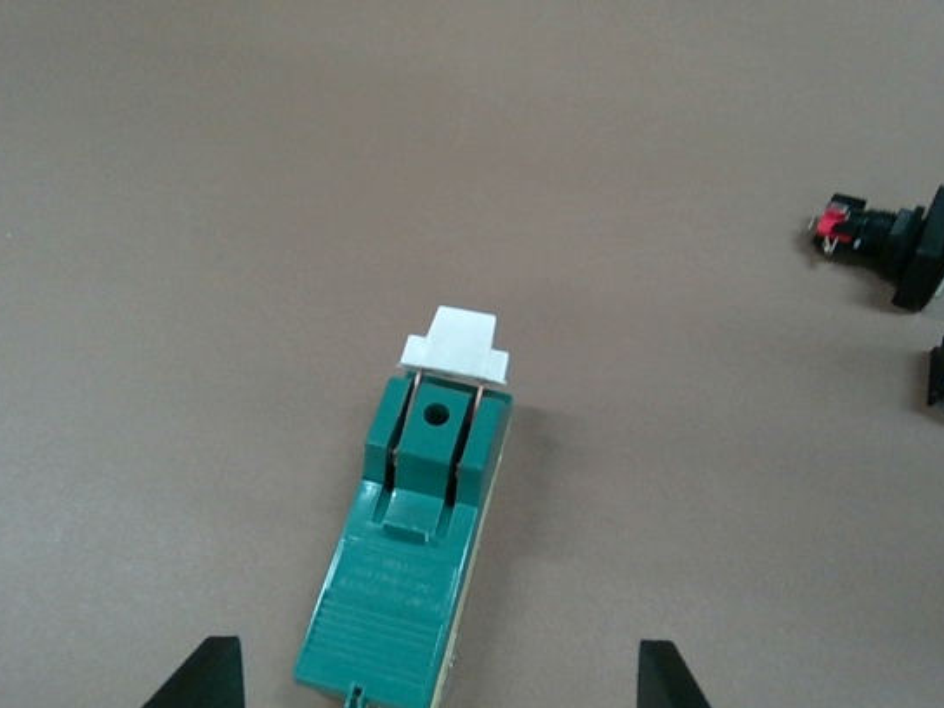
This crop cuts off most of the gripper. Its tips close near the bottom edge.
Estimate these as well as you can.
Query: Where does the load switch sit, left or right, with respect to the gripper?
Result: left
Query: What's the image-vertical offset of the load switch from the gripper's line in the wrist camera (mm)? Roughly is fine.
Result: up 13
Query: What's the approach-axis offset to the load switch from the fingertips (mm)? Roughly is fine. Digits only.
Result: 59
